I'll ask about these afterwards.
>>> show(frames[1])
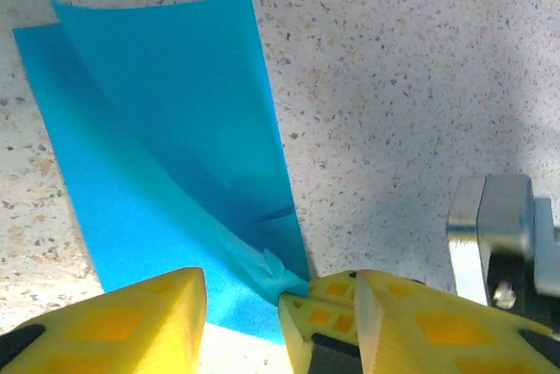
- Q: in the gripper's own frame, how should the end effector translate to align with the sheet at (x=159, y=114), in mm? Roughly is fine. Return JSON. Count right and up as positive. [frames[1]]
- {"right_mm": -51, "up_mm": 15}
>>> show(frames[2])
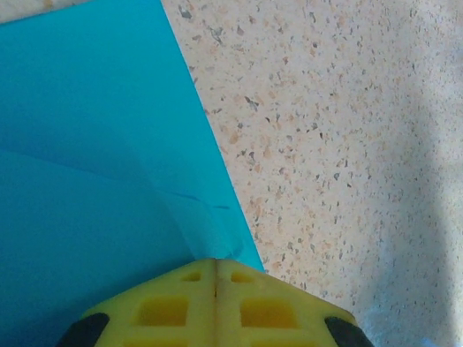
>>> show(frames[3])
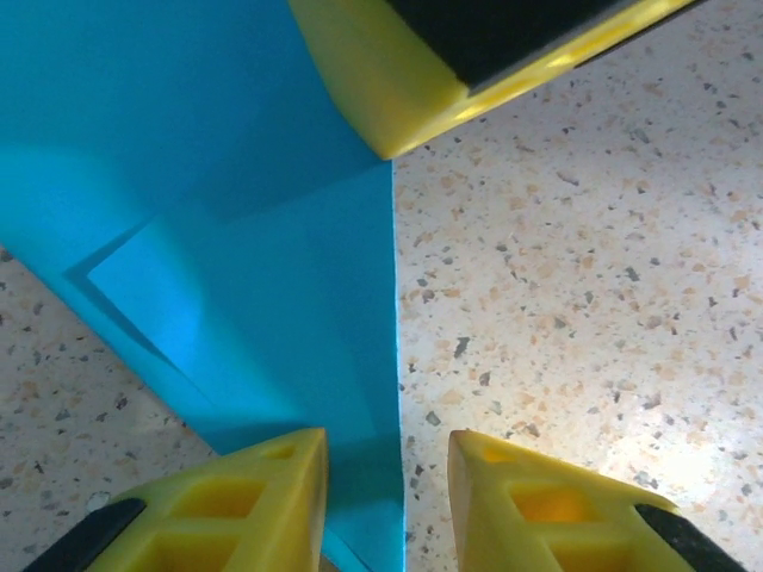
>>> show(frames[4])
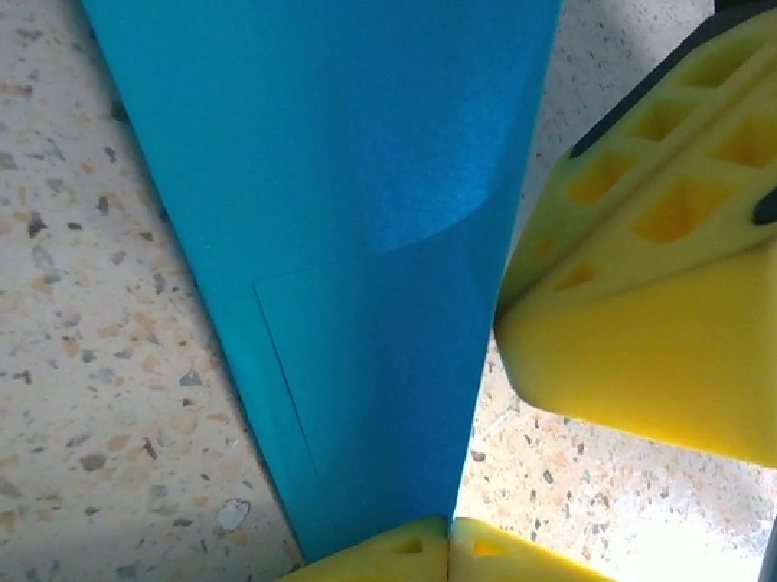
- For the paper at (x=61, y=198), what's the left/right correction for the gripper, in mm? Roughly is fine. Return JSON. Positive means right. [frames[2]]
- {"right_mm": -32}
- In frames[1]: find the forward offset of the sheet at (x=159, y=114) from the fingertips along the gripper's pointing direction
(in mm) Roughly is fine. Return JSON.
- {"result_mm": 80}
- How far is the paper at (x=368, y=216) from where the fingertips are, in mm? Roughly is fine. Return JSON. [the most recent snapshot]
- {"result_mm": 59}
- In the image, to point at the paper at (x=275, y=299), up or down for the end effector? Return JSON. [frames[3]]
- {"result": "up"}
